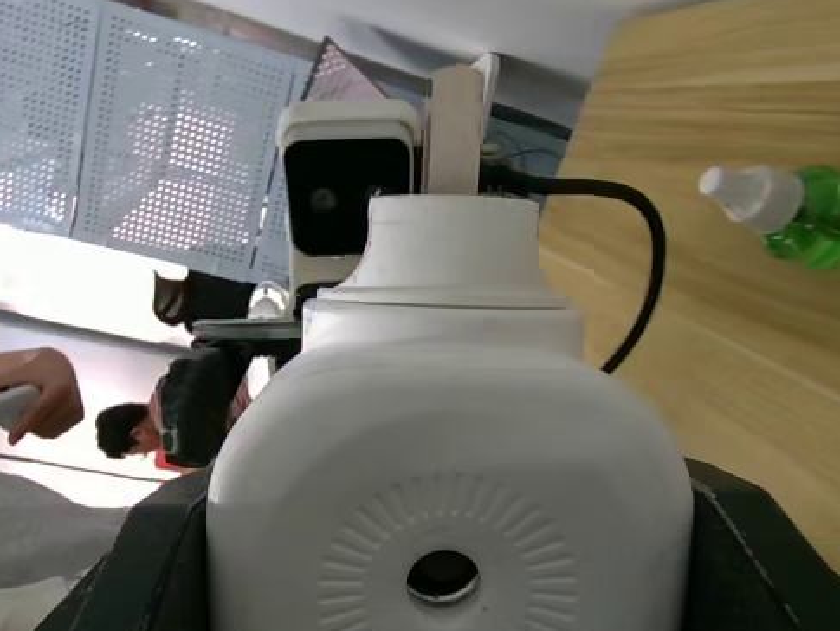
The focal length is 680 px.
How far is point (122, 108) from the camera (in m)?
1.250
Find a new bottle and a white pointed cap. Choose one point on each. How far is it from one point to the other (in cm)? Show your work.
New bottle: pixel (813, 215), depth ≈ 30.4 cm
White pointed cap: pixel (759, 198), depth ≈ 30.4 cm
Offset in the image plane ≈ 2.6 cm
Depth offset = 30.4 − 30.4 = 0.0 cm
Total distance = √(offset in the image plane² + depth offset²) = √(2.6² + 0.0²) = 2.6 cm
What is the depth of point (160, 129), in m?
1.280
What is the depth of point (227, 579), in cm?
7.7
